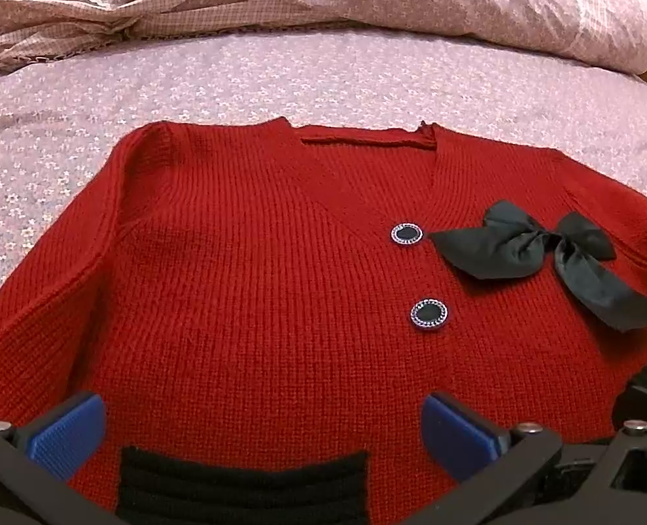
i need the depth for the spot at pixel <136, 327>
Relative to the camera, the spot at pixel <136, 327> sits at a depth of 24.6cm.

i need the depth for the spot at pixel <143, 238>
Relative to the camera, the spot at pixel <143, 238> sits at a depth of 28.9cm.

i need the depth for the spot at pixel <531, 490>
Relative to the camera, the spot at pixel <531, 490> sits at a depth of 7.7cm.

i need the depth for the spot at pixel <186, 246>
Relative to the camera, the spot at pixel <186, 246> sits at a depth of 29.6cm.

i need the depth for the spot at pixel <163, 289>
Relative to the camera, the spot at pixel <163, 289> sits at a depth of 27.1cm.

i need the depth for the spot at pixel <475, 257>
Relative to the camera, the spot at pixel <475, 257> sits at a depth of 31.7cm.

